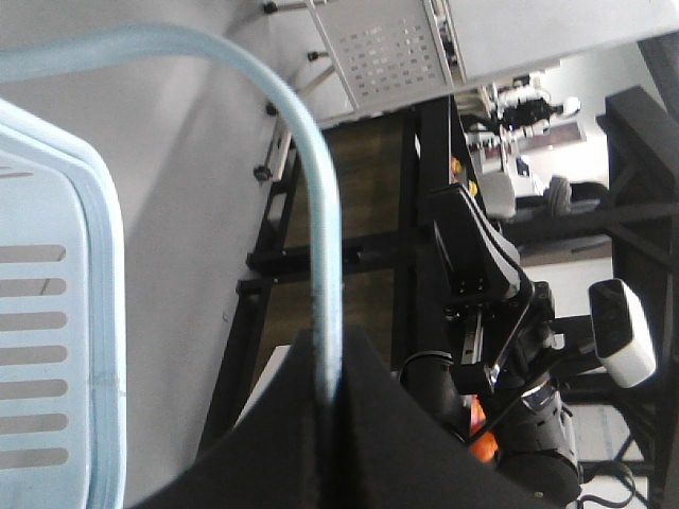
> what's the real distance point (x=247, y=198) to the handle located at (x=319, y=212)
[A] 3.4 m
[B] 1.8 m
B
> In this photo, does point (x=441, y=76) lie less than 1 m from the point the shot was taken from?
[A] Yes
[B] No
B
> distance camera point (x=621, y=313)
[A] 0.3 m
[B] 0.1 m
[C] 0.2 m
A
